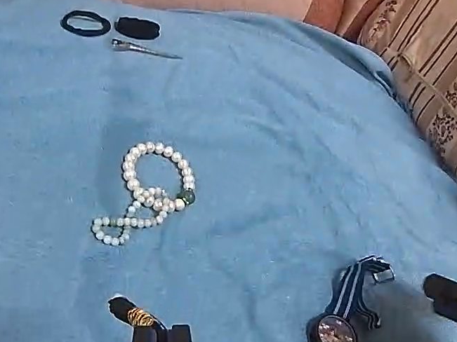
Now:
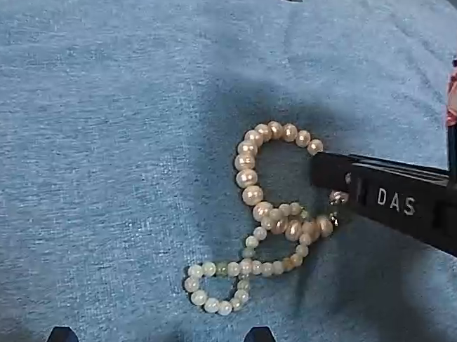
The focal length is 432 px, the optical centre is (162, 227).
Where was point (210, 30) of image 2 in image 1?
[111, 85]
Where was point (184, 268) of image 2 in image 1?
[91, 220]
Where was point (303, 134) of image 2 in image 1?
[168, 149]
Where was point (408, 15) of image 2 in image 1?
[273, 61]
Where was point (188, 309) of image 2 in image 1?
[94, 241]
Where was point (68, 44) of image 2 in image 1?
[20, 95]
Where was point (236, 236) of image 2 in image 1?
[123, 205]
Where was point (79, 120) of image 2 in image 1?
[30, 142]
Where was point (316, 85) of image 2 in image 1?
[183, 118]
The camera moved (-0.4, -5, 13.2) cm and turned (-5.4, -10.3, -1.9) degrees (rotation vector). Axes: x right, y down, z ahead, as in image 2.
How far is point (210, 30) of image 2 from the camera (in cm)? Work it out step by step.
In image 1: (111, 85)
Lens distortion: too large to triangulate
Depth by eye ≈ 25.4 cm
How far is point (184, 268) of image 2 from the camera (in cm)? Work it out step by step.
In image 1: (91, 220)
Lens distortion: small
With the camera's turn undone = (91, 220) rotated by (5.4, 10.3, 1.9) degrees = (170, 178)
Shift in y = 178 - 268 = -90 px
Pixels from centre = 178 - 227 = -49 px
Depth = (focal length · move down - pixels from centre · move ahead) / shift = (432 · (-5) - (-49) · 13.2) / (-90) = (-2160 - (-646.8)) / (-90) = -1513.2 / (-90) = 16.8 cm
